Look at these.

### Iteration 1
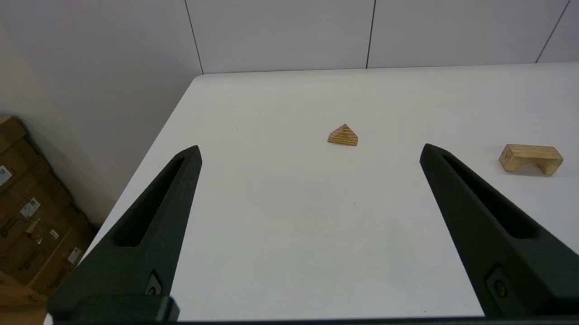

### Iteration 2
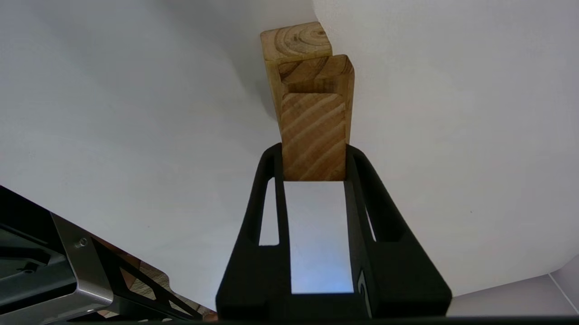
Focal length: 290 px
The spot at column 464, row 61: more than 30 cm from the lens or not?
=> no
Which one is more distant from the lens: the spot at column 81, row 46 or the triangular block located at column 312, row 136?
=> the spot at column 81, row 46
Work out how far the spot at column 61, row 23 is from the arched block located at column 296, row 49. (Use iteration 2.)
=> 10.1 cm
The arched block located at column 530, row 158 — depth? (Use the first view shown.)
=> 39.2 cm
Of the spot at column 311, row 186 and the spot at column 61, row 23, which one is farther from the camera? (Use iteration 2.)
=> the spot at column 311, row 186
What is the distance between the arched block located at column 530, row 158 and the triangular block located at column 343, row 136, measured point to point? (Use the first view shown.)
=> 25.9 cm
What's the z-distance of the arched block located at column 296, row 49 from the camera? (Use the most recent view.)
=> 12.2 cm
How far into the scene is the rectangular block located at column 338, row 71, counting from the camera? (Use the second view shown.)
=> 11.1 cm
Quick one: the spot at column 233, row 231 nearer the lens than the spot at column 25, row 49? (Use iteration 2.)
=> no
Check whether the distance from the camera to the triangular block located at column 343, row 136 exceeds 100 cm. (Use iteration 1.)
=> no
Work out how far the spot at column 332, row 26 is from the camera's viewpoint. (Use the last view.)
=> 14.4 cm
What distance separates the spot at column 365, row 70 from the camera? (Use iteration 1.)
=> 68.9 cm
